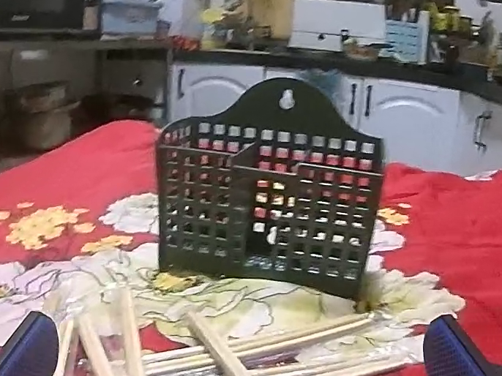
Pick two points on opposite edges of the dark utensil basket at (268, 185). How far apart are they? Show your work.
Actual span ≈ 17.4 cm
Edge pixels: (157, 162), (379, 198)
Span in pixels = sqrt((379 - 157)^2 + (198 - 162)^2) = 225 px
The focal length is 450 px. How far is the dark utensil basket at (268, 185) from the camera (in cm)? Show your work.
Depth = focal length * actual span / span in pixels = 450 * 17.4 / 225 = 34.8 cm
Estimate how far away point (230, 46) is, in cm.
231.5
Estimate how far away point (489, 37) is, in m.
1.922
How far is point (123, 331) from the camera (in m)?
0.275
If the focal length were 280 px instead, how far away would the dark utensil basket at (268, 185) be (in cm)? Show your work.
Depth = focal length * actual span / span in pixels = 280 * 17.4 / 225 = 21.7 cm
